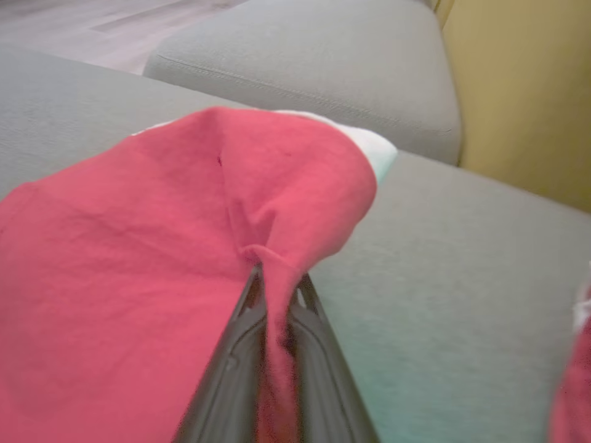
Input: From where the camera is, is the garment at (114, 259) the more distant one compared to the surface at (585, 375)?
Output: nope
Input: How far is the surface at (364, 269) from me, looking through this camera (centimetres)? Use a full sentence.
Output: From where the picture was taken, the surface at (364, 269) is about 18.3 cm away.
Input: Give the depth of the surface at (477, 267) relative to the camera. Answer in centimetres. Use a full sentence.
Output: Seen from the camera, the surface at (477, 267) lies at a depth of 20.7 cm.
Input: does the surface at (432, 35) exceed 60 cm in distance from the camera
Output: yep
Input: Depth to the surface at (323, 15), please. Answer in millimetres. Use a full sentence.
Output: In camera coordinates, the surface at (323, 15) has a depth of 752 mm.
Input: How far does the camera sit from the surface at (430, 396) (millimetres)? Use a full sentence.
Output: Measured from the camera, the surface at (430, 396) is 137 mm away.
